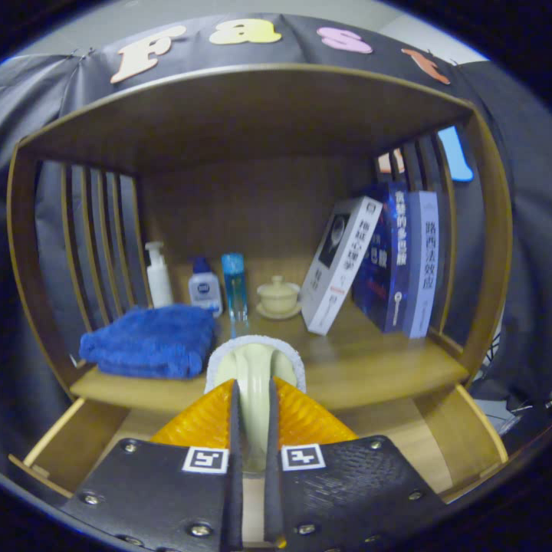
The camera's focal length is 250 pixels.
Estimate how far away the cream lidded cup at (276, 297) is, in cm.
45.7
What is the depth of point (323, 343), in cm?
36.6
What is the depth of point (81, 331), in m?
0.597
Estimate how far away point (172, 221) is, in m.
0.527
